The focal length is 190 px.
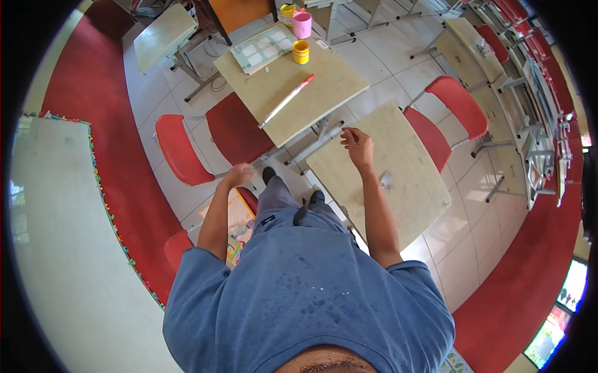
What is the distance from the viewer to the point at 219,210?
1.626ft

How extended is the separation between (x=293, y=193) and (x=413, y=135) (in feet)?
3.394

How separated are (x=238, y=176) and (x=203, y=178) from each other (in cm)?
42.3

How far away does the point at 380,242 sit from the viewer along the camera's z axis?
0.422 metres

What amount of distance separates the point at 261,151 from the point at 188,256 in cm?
82.0

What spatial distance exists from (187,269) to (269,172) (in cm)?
124.9

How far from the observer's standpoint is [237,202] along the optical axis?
1093 mm

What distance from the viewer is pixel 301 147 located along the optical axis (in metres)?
1.456

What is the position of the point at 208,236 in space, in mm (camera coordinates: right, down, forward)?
(-237, 105, 424)

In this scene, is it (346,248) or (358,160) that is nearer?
(346,248)

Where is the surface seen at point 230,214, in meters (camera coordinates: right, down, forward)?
(-0.440, 0.118, 1.089)

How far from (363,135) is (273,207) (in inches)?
14.69

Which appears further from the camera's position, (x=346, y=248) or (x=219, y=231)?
(x=219, y=231)

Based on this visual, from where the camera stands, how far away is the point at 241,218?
109.5 cm

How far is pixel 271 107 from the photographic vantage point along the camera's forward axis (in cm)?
73.4

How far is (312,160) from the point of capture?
78.6cm

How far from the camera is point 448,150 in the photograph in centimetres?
106.0

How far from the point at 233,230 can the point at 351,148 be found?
883mm

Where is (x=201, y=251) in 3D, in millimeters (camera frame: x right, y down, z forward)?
(-205, 113, 331)

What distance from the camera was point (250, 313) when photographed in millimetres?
192
